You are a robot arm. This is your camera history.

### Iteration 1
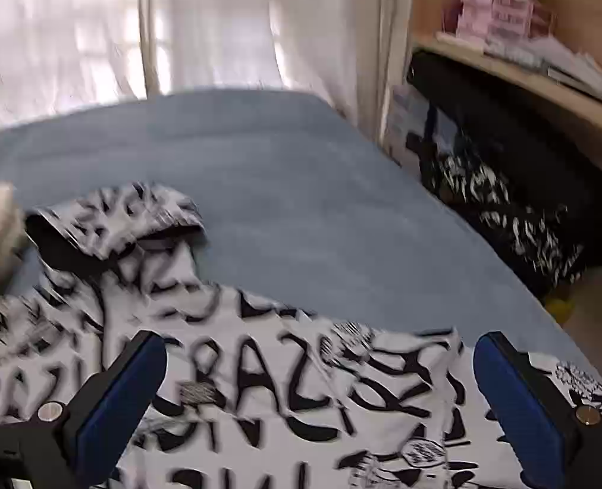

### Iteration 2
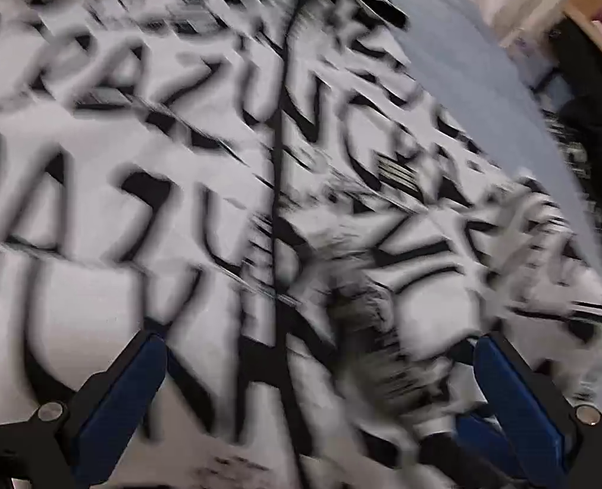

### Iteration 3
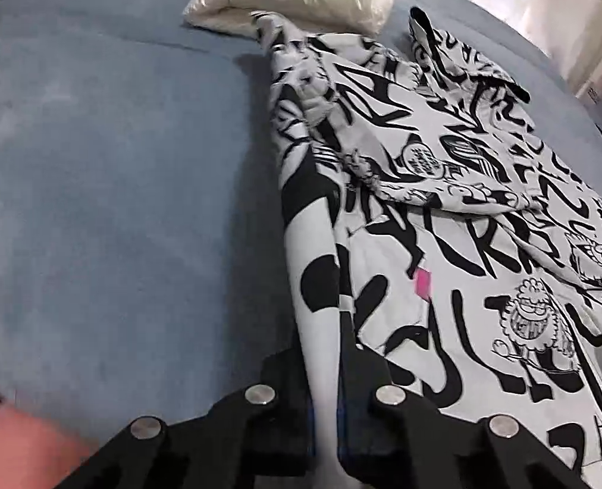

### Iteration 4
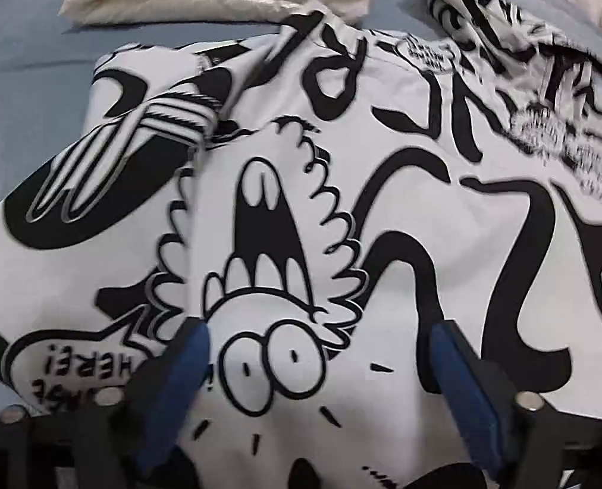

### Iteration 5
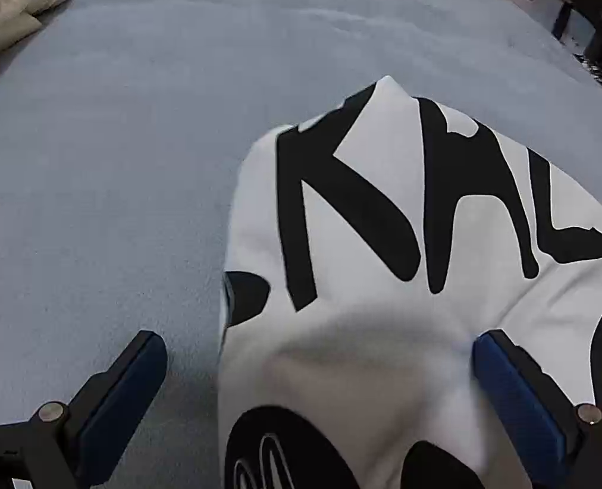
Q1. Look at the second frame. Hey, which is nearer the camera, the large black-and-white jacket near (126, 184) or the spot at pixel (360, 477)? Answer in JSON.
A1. {"answer": "spot at pixel (360, 477)"}

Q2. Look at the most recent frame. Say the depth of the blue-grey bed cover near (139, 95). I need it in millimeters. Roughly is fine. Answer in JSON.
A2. {"answer_mm": 167}

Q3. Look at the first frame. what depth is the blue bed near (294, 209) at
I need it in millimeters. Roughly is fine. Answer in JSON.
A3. {"answer_mm": 611}

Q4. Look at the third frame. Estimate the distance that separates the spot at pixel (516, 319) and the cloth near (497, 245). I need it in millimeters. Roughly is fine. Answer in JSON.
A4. {"answer_mm": 85}

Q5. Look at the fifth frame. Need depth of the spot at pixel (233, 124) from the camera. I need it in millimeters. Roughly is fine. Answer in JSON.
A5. {"answer_mm": 165}

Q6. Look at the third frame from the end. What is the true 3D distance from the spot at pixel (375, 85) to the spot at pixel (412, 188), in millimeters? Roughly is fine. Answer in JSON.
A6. {"answer_mm": 162}

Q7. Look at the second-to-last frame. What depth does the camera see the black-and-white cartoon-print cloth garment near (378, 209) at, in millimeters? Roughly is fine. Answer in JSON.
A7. {"answer_mm": 154}

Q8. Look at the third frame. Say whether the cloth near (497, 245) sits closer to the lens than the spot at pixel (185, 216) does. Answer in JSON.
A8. {"answer": false}

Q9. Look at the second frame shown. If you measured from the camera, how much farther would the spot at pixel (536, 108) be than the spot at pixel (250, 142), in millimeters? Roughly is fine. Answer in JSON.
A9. {"answer_mm": 369}

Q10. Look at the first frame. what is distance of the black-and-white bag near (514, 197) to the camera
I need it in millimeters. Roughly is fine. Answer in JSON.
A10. {"answer_mm": 767}

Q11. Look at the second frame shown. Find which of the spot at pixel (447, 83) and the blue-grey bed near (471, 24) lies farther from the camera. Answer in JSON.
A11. {"answer": "blue-grey bed near (471, 24)"}

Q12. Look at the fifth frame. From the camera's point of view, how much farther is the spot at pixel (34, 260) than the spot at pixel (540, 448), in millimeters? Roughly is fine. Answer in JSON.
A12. {"answer_mm": 50}

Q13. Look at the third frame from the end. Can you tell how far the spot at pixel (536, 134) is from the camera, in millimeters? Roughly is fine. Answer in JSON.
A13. {"answer_mm": 555}

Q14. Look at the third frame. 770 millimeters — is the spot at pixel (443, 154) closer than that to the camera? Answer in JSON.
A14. {"answer": true}

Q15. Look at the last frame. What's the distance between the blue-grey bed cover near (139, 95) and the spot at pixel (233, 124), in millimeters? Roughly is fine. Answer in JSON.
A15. {"answer_mm": 56}

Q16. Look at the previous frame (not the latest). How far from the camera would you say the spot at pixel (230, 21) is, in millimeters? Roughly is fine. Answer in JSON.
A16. {"answer_mm": 252}

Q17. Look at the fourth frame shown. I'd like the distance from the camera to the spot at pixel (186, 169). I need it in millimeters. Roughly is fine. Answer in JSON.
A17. {"answer_mm": 133}

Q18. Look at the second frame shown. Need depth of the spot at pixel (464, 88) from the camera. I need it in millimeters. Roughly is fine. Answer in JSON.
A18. {"answer_mm": 451}

